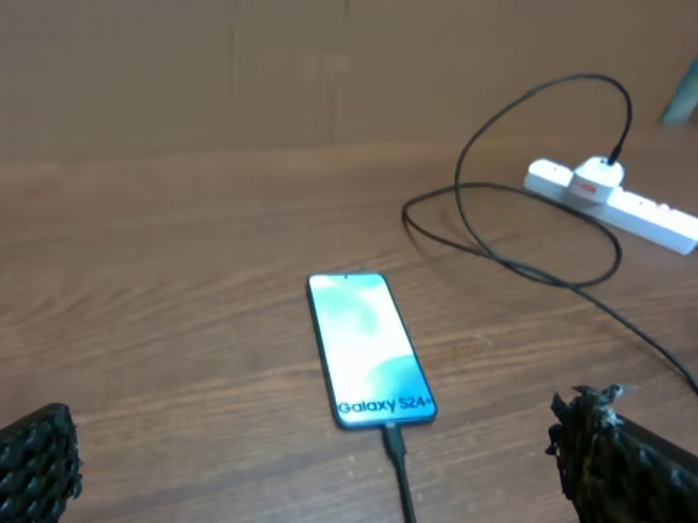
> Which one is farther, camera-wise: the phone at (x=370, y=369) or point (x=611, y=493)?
The phone at (x=370, y=369).
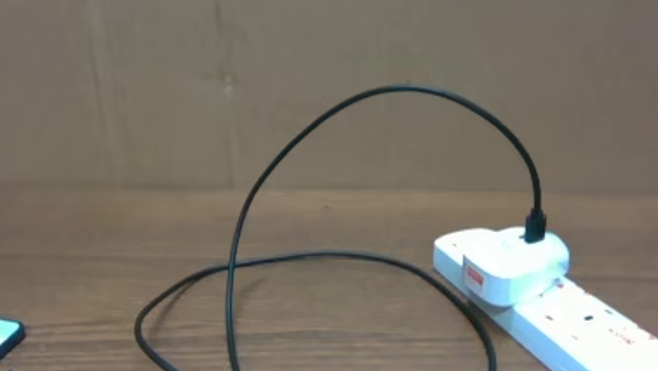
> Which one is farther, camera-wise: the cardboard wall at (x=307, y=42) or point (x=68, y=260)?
The cardboard wall at (x=307, y=42).
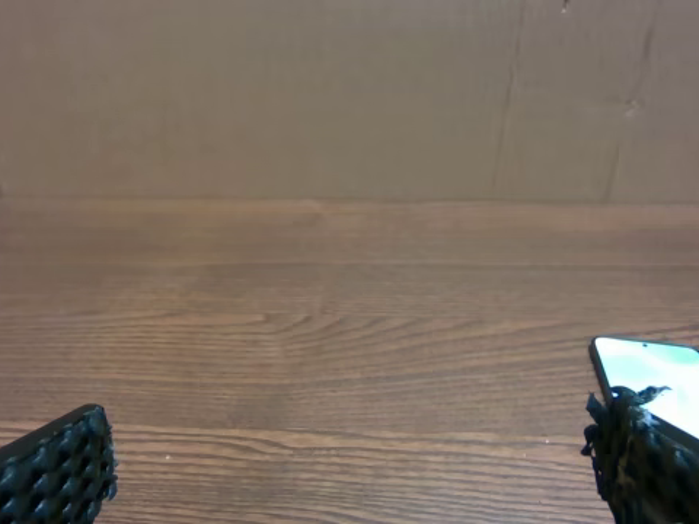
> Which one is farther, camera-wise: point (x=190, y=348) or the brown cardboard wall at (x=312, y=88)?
The brown cardboard wall at (x=312, y=88).
